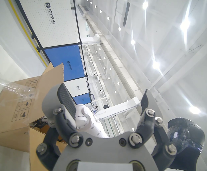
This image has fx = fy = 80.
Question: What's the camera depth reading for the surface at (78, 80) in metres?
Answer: roughly 3.53 m

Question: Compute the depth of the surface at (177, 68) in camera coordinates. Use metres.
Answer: roughly 3.25 m

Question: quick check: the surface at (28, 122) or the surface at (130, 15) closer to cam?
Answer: the surface at (28, 122)

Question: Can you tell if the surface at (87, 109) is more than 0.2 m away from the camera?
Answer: yes

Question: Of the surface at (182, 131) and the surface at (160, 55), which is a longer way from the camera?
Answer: the surface at (160, 55)

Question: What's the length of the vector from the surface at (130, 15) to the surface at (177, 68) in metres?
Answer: roughly 4.14 m

